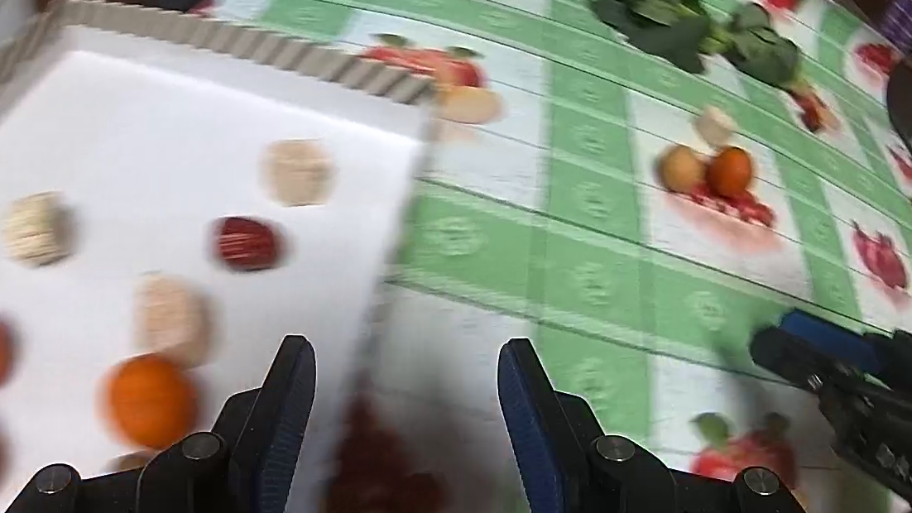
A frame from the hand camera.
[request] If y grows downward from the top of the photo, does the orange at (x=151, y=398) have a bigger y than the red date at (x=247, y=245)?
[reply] Yes.
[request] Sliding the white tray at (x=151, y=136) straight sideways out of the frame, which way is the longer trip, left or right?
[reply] Right.
